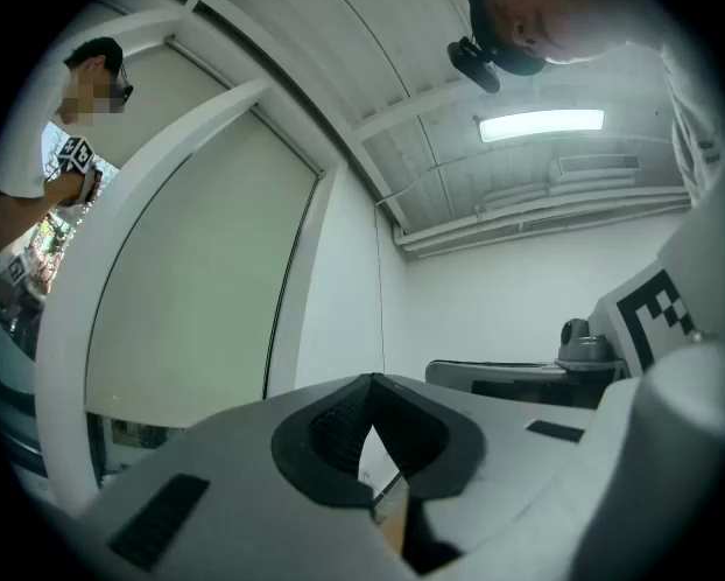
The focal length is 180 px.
> Depth estimate for pixel 421,356, please. Answer in centimetres. Just the number.
179.5
> Can you estimate how far pixel 291,232 is from pixel 205,287? Answer in centimetres. Just the number.
59.3
> I want to know how far pixel 273,272 is from pixel 421,356. Answer in centimetres. Just the number.
165.9
> In terms of distance from the camera, by what margin does pixel 447,249 exceed pixel 291,232? Answer in centimetres. Just the number.
101.6
> Tell me the distance between the camera and pixel 273,272. Answer in centimetres. Just the number.
86.9
